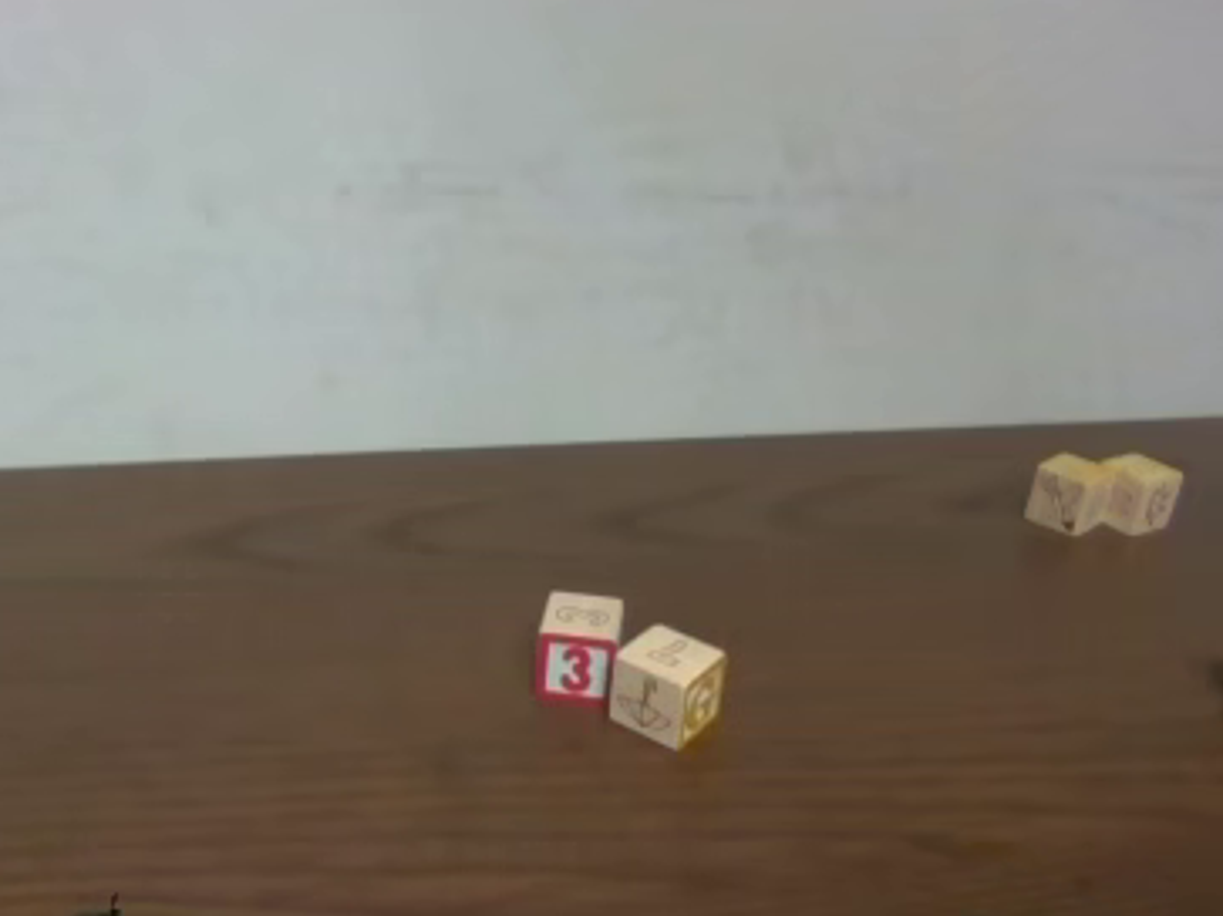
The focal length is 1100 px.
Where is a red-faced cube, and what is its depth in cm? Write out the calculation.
Position in the image: (584, 617)
Opposite edges: (572, 698), (584, 598)
Apparent size = √((584 − 572)² + (698 − 598)²) = 101 px
Actual size ≈ 3.8 cm
Depth = focal length × actual size ÷ apparent size = 1100 × 3.8 ÷ 101 = 41.4 cm
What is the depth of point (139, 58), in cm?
50.1
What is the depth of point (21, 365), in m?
0.556
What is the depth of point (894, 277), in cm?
62.7
